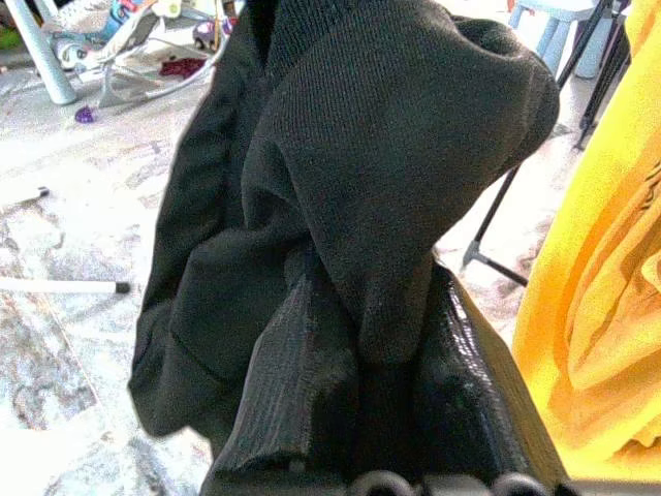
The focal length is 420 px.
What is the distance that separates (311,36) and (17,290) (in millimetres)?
1207

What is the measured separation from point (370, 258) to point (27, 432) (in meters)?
0.991

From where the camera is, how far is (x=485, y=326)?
2.60 inches

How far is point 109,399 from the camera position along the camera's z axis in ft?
2.705

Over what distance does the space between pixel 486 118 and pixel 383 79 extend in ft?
0.054

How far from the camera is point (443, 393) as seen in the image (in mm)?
60

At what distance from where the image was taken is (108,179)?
1.279 m

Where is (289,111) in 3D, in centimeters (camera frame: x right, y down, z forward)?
(-0.7, -2.1, 6.7)

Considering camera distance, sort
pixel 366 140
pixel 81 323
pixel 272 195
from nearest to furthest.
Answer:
pixel 366 140 < pixel 272 195 < pixel 81 323

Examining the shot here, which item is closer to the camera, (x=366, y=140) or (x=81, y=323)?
(x=366, y=140)

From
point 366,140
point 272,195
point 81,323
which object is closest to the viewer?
point 366,140

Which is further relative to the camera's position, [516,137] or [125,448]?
[125,448]

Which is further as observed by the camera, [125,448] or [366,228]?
[125,448]

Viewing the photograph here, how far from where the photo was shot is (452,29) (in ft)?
0.208

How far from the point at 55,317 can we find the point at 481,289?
992 mm

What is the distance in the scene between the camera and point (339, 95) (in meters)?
0.065

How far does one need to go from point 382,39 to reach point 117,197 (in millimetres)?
1322

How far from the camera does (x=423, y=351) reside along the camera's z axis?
65 millimetres

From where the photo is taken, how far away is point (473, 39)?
0.073 metres

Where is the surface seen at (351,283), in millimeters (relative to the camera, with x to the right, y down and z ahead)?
(3, 6, 67)

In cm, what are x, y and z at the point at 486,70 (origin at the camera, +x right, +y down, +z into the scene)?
(2.3, -2.5, 6.1)

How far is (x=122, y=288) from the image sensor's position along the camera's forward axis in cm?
98.6

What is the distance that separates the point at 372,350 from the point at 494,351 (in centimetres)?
1.8
